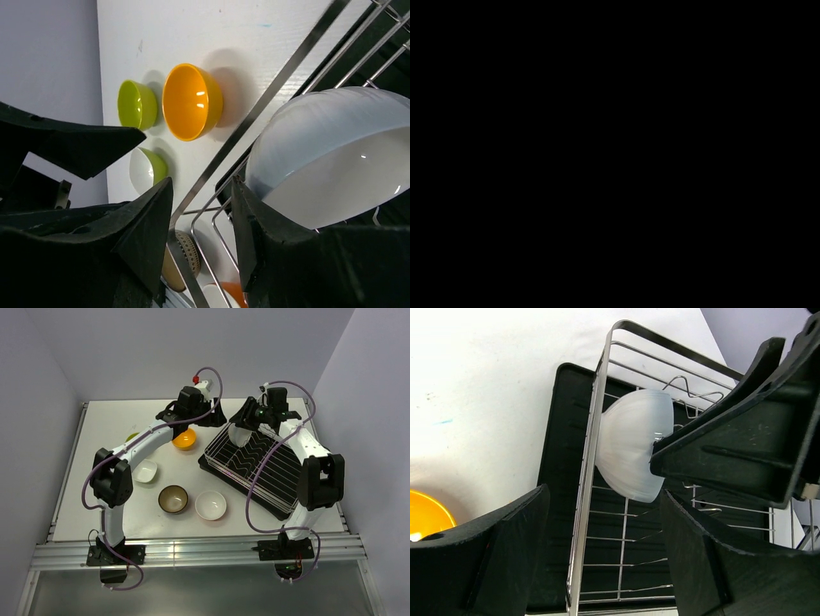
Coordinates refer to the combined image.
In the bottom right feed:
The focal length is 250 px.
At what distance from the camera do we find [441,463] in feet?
0.929

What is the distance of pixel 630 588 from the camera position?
1.006ft

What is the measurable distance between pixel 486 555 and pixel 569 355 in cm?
34.9

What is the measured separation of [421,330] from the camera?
293 mm

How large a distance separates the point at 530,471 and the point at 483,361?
0.153m

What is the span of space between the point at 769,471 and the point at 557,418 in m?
0.241

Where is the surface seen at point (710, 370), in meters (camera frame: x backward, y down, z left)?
(-0.496, -0.184, -0.193)

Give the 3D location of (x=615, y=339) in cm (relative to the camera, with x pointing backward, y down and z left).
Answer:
(-41.0, -20.3, -0.2)

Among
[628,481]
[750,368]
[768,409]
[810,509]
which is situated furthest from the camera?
[810,509]

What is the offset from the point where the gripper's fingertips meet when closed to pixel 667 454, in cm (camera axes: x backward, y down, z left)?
(-1.0, -2.3, -4.0)

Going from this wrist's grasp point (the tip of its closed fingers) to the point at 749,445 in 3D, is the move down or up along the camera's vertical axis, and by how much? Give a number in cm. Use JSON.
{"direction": "up", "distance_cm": 2.9}

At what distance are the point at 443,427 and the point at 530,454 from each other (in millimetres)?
102

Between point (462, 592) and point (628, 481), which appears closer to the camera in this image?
point (462, 592)

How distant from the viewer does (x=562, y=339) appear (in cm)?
36.9

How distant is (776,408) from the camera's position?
137 mm

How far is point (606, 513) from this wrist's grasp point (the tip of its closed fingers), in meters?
0.153

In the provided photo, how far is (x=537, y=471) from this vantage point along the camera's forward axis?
1.074 feet

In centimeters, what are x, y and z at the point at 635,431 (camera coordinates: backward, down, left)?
(-21.9, -2.8, -1.9)

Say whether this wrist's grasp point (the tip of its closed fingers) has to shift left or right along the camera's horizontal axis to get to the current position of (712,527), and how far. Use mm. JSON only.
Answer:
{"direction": "right", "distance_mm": 41}

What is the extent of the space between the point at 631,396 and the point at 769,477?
0.138m

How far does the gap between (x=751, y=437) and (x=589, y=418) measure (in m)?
0.183

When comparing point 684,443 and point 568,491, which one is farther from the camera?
point 568,491

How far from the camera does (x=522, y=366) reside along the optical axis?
0.338m

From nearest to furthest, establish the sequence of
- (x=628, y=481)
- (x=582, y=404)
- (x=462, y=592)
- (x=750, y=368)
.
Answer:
(x=462, y=592)
(x=750, y=368)
(x=628, y=481)
(x=582, y=404)

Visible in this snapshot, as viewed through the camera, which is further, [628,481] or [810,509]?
[810,509]

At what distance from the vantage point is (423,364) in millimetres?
289

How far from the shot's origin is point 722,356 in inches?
20.62
